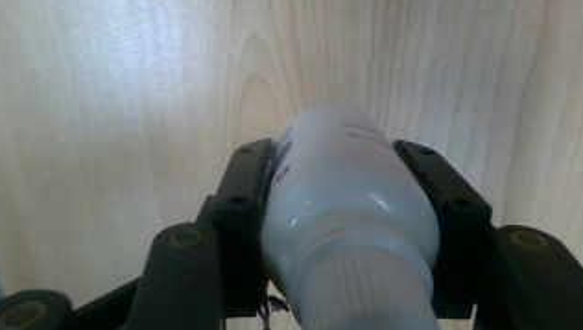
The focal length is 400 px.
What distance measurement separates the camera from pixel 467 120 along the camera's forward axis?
168 mm

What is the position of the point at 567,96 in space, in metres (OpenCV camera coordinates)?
(0.117, -0.029, 0.167)

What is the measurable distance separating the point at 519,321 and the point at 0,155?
0.184 metres

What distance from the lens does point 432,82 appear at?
161 millimetres

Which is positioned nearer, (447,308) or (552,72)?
(447,308)

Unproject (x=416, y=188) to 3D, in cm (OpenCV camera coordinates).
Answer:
(2.4, 0.5, 7.6)

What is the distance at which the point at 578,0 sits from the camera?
15.2 cm

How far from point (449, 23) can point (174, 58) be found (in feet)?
0.347

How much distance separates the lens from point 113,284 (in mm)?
188

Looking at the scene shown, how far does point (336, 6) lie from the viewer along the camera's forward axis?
0.147 meters

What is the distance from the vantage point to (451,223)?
7.7cm

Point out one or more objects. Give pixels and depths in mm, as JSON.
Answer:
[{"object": "small white bottle", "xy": [345, 212], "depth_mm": 70}]

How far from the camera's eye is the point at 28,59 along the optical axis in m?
0.147

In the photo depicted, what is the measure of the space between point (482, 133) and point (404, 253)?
12.7 centimetres

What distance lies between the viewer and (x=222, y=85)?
156mm

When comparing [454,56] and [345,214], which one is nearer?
[345,214]

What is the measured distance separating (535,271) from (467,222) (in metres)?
0.015

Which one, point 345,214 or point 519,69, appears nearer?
point 345,214
